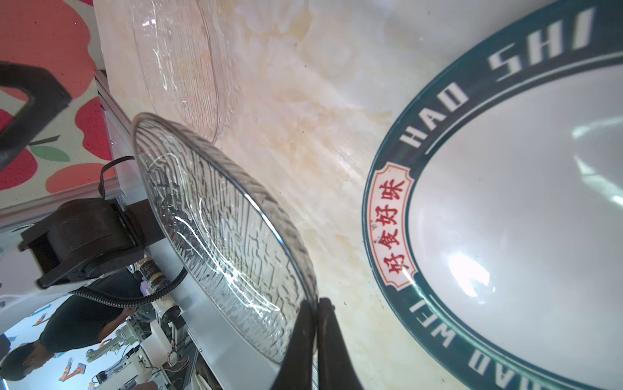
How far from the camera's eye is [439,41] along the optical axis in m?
0.100

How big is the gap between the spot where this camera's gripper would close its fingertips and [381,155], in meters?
0.077

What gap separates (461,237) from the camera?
0.116 meters

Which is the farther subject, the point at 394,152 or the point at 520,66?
the point at 394,152

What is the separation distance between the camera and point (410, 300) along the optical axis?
0.139 metres

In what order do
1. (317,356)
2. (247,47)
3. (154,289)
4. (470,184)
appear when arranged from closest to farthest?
(317,356) < (470,184) < (247,47) < (154,289)

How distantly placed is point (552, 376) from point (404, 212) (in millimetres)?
102

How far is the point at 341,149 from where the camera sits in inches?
5.85

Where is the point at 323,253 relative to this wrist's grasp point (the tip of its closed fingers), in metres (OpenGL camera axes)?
(0.009, -0.005, -0.099)

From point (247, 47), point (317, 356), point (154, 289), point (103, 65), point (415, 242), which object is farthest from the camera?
point (154, 289)

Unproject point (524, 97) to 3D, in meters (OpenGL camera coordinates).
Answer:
(0.080, 0.031, -0.083)

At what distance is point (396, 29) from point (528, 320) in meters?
0.152

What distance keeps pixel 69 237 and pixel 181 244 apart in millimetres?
188

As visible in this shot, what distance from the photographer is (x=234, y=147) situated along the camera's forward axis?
0.725 feet

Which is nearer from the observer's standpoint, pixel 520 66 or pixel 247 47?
pixel 520 66

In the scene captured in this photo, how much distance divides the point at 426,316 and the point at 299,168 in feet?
0.419

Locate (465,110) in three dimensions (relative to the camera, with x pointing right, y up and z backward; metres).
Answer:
(0.065, 0.030, -0.093)

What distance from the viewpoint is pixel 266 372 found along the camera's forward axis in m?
0.372

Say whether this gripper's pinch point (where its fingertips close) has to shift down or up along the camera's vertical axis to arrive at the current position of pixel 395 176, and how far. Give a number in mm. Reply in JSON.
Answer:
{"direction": "up", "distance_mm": 55}

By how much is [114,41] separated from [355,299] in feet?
1.491

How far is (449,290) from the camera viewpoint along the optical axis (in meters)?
0.128

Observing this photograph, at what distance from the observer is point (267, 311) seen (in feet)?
0.451

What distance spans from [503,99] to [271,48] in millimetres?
140

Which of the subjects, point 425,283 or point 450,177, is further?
point 425,283

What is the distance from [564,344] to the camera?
0.104 metres

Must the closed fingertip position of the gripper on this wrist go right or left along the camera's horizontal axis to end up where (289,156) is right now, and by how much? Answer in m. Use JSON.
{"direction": "left", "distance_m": 0.019}

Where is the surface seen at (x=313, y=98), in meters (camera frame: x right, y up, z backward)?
(-0.001, 0.056, -0.149)
